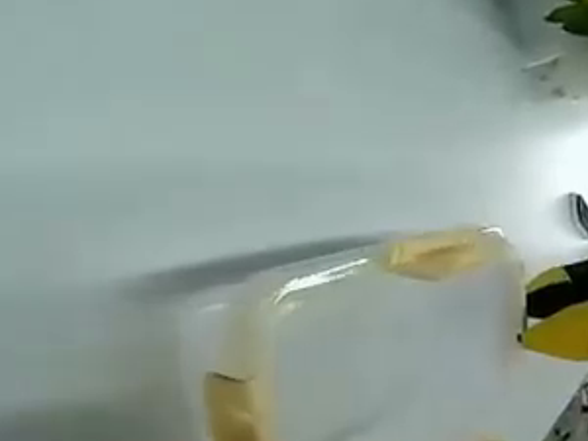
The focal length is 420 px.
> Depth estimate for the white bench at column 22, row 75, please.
5.4 inches
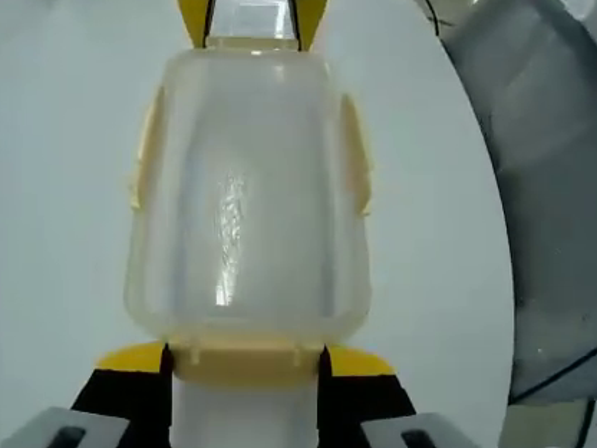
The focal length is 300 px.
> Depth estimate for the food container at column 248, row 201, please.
7.7 inches
